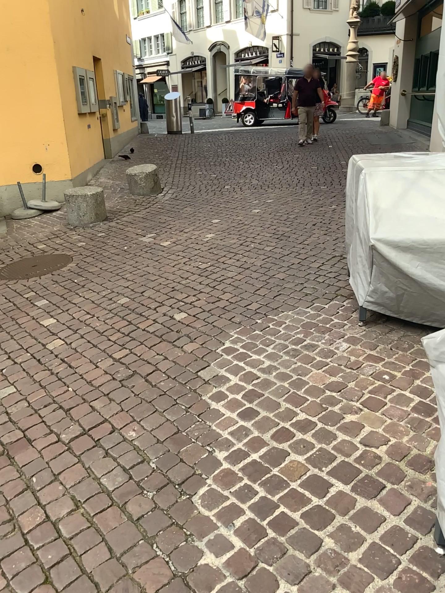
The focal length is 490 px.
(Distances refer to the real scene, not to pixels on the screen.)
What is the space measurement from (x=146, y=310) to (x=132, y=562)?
2.12m

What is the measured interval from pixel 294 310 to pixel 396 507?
1.72 meters

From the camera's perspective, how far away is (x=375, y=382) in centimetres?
246

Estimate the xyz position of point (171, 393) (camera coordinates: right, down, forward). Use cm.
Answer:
(-26, 54, 260)

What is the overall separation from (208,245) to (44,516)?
10.9 ft

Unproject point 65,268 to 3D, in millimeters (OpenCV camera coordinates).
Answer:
(-1519, -207, 4801)

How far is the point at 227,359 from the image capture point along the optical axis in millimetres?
2859

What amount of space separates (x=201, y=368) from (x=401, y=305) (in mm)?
1197

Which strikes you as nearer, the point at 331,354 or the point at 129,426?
the point at 129,426

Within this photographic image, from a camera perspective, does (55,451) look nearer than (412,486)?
No

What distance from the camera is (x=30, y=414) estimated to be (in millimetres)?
2574

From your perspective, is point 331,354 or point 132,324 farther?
point 132,324

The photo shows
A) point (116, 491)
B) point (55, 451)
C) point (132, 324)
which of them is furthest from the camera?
point (132, 324)

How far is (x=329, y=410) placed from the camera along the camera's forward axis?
2.31 metres

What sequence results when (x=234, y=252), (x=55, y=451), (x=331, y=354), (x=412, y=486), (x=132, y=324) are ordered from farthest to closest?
(x=234, y=252)
(x=132, y=324)
(x=331, y=354)
(x=55, y=451)
(x=412, y=486)

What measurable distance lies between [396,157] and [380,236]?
62 centimetres

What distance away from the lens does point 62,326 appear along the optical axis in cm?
356

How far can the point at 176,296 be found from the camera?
382 cm

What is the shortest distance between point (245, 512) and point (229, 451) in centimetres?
35

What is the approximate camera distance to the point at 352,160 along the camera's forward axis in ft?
9.50

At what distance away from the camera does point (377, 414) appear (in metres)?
2.23

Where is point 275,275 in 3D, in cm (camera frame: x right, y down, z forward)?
(44, -12, 398)

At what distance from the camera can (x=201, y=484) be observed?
6.44ft
